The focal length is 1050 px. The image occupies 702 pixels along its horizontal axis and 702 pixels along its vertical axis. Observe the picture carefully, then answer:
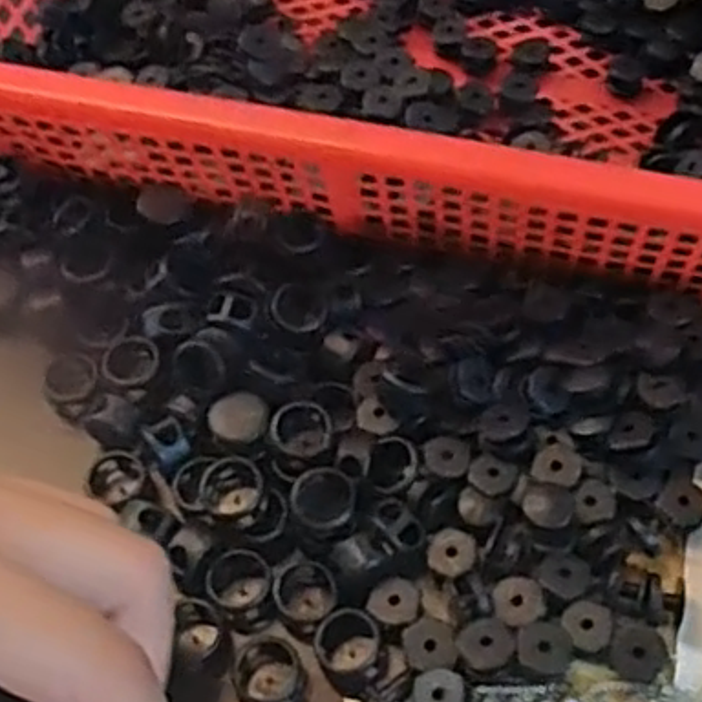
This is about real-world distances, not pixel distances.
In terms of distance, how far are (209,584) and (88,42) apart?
0.21m

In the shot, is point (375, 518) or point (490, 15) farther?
point (490, 15)

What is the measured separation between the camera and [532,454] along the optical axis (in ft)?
0.93

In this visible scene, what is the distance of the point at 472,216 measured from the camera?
0.30 meters

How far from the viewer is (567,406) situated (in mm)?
283

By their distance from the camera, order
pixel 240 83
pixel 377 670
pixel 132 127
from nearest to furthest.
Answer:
1. pixel 377 670
2. pixel 132 127
3. pixel 240 83

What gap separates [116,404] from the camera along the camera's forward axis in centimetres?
29.2

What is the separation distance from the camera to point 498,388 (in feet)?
0.94

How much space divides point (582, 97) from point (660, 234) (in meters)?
0.10

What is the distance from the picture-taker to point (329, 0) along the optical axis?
403mm

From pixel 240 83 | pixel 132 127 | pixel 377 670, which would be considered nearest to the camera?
pixel 377 670

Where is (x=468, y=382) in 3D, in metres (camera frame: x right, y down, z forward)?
(0.033, 0.009, 0.286)

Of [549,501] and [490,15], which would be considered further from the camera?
[490,15]

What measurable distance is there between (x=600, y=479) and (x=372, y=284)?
0.09 meters

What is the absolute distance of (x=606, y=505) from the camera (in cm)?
27.3

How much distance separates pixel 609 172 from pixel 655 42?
12.1cm

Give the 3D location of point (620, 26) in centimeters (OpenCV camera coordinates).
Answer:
(9.8, -11.7, 37.4)

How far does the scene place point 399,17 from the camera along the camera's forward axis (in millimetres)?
391

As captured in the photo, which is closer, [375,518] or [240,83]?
[375,518]

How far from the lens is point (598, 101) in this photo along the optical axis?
0.37 m

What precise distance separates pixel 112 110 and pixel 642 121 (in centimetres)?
17.9

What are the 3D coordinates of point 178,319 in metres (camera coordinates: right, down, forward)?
(-0.049, -0.009, 0.298)

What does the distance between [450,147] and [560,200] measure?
34mm
